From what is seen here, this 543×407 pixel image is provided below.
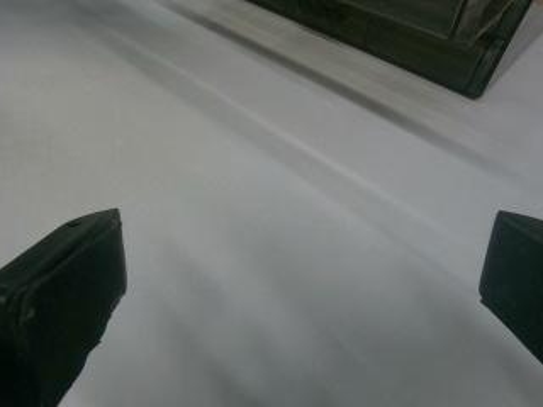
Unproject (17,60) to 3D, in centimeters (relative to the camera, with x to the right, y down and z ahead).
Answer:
(-17.1, -9.7, 24.4)

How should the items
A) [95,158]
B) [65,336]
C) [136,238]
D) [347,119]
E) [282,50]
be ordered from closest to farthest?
[65,336] < [136,238] < [95,158] < [347,119] < [282,50]

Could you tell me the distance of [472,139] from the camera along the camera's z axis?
201 mm

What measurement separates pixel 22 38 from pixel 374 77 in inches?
9.86

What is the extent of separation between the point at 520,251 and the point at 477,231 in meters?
0.100

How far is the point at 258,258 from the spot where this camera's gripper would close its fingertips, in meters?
0.046

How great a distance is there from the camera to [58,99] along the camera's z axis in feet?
0.717

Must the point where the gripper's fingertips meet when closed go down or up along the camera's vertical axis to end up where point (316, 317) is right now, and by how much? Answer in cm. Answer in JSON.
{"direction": "down", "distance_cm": 3.7}

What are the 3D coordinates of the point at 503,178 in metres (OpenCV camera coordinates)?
(0.114, -0.012, 0.183)

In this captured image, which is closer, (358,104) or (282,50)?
(358,104)

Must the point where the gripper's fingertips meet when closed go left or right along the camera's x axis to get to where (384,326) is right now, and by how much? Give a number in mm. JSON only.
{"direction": "right", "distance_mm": 35}

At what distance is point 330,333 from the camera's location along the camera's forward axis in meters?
0.135

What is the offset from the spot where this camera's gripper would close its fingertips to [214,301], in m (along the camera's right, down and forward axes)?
(-0.029, 0.031, 0.030)

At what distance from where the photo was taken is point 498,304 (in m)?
0.081

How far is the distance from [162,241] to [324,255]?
7.0 cm

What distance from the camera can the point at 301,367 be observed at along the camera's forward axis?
0.128m

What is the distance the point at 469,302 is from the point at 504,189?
68mm

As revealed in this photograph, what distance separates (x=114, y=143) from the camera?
7.69 inches

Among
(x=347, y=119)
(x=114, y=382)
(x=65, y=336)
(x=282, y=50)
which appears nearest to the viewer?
(x=65, y=336)

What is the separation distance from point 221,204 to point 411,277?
88mm

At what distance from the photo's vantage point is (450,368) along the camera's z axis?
0.420 feet

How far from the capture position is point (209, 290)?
14.5 cm

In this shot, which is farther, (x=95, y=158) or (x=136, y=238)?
(x=95, y=158)

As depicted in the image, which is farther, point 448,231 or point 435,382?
point 448,231

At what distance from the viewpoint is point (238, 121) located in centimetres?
20.8

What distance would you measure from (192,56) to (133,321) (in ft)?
0.595

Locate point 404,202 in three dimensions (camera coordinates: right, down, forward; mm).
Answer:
(62, 0, 173)
